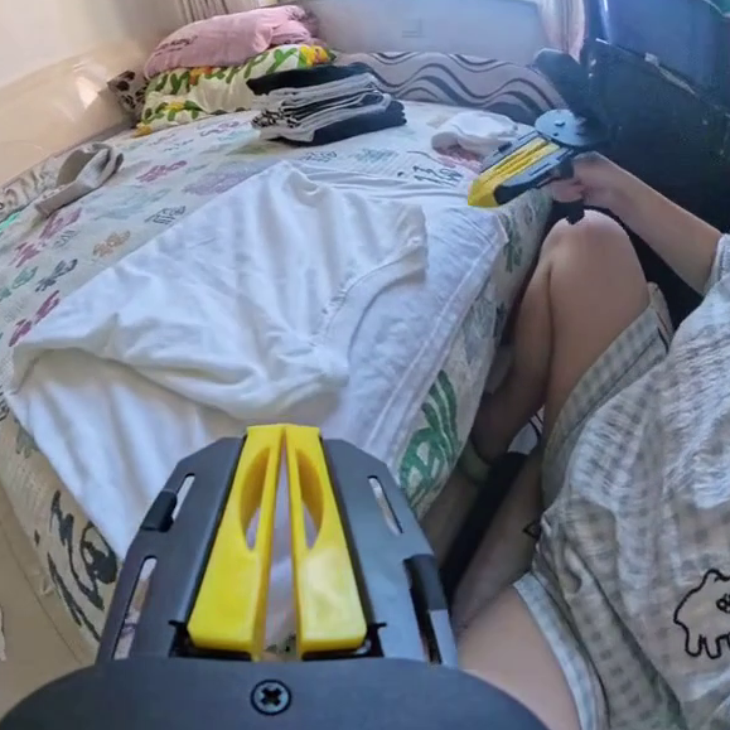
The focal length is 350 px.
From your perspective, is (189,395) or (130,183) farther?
(130,183)

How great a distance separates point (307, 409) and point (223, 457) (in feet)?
0.501

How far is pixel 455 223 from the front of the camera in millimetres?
446

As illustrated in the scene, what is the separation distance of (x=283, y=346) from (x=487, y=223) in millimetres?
372

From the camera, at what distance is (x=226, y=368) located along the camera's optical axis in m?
0.247

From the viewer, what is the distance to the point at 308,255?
1.240 ft

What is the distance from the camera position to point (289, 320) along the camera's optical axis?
30.0 cm

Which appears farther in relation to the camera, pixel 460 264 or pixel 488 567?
pixel 488 567

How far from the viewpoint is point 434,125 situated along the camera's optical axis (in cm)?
86.1

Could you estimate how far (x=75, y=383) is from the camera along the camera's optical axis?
9.73 inches

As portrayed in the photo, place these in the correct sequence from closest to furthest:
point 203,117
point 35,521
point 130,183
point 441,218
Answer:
point 35,521 < point 441,218 < point 130,183 < point 203,117

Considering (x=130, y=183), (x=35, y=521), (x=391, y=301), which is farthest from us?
(x=130, y=183)

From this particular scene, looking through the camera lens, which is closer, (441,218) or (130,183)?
(441,218)

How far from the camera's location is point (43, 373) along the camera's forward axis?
0.254 m

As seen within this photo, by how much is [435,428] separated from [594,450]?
0.190 metres

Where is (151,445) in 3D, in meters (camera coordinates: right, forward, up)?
(-0.143, 0.204, -0.052)

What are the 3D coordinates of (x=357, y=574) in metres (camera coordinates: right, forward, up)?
(0.000, 0.068, -0.045)

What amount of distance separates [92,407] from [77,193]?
0.847 meters

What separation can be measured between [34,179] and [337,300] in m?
1.660

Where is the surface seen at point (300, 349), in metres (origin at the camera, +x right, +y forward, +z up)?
(-0.049, 0.270, 0.012)

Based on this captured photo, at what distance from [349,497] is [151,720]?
0.221ft

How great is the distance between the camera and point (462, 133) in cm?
68.2

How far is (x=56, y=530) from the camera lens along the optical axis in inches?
6.70
